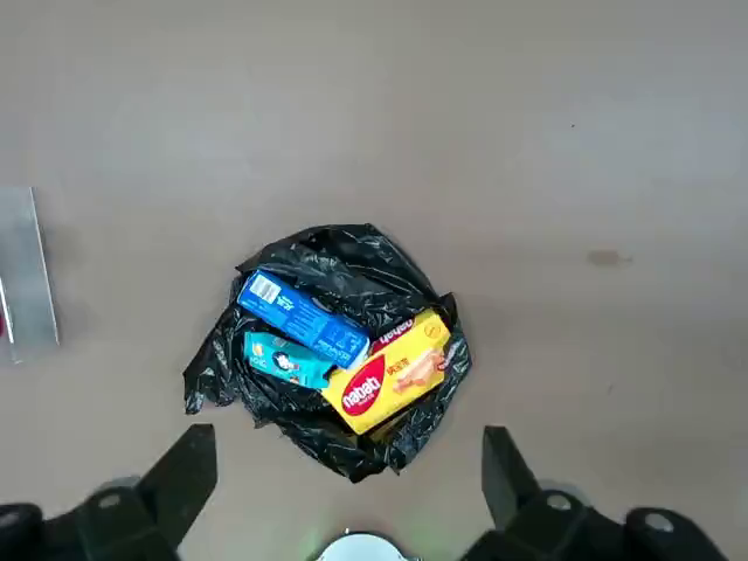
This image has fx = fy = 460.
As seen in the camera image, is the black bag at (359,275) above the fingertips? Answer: Yes.
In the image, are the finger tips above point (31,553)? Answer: Yes.
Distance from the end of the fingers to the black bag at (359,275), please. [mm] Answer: 428 mm.
